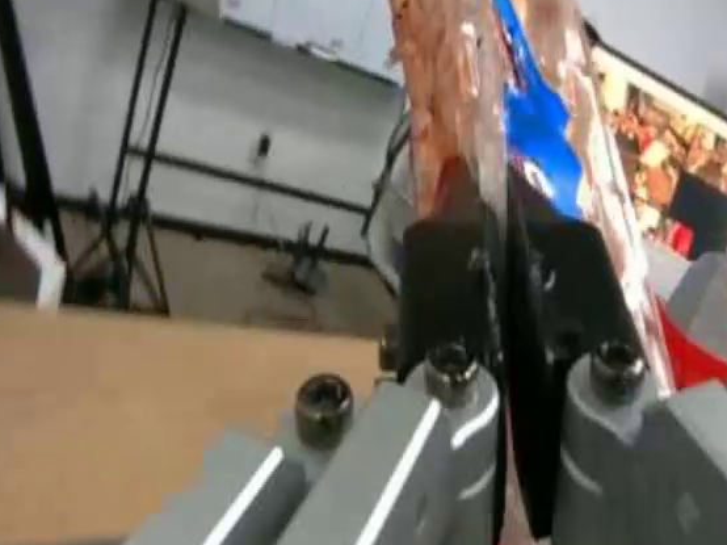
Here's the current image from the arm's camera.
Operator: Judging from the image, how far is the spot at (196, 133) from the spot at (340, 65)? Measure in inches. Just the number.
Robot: 28.2
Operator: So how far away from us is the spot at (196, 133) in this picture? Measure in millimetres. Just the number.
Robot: 3032
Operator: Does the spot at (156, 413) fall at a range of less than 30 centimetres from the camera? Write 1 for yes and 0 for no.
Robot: 0
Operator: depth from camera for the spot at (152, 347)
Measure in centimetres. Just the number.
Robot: 67.6
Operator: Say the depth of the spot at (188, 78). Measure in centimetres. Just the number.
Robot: 291.8
